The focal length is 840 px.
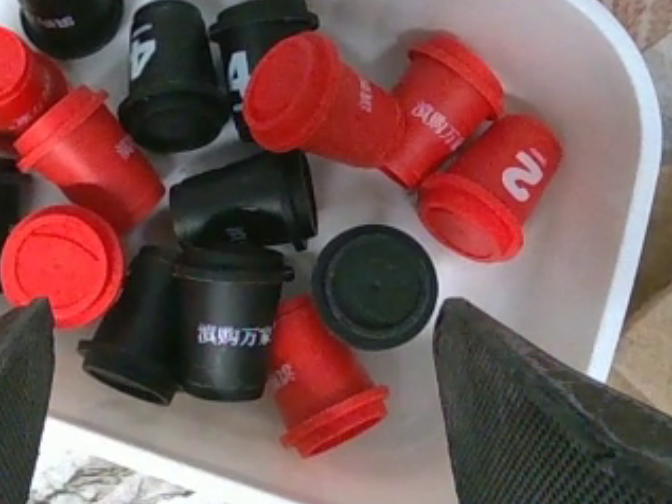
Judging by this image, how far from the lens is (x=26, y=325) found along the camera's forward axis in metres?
0.126

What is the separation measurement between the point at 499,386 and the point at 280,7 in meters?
0.176

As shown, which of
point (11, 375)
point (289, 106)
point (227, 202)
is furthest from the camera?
point (227, 202)

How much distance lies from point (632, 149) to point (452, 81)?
0.059 meters

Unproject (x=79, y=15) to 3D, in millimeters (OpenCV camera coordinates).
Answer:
(-83, -77, 262)

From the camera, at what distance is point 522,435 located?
10.5 centimetres

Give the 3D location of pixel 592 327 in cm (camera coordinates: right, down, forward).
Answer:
(6.7, 2.0, 22.6)

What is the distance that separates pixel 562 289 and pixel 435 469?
6.6 centimetres

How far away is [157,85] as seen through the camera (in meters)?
0.250

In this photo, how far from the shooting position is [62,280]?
23.3 centimetres

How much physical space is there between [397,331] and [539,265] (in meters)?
0.061

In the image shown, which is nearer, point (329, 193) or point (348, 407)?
point (348, 407)

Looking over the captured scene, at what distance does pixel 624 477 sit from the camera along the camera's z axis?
3.08 inches

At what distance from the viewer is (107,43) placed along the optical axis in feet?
0.920

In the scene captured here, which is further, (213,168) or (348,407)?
(213,168)

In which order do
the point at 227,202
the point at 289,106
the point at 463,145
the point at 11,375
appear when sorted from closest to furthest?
the point at 11,375 < the point at 289,106 < the point at 227,202 < the point at 463,145

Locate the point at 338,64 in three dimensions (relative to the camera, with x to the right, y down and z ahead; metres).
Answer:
(0.000, -0.053, 0.233)

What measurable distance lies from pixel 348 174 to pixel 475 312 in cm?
15.1

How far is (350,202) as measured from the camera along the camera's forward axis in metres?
0.283

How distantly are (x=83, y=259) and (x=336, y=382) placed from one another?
0.082 m

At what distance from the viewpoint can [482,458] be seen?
4.82 inches

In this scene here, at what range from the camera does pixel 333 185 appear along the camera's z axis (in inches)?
11.15
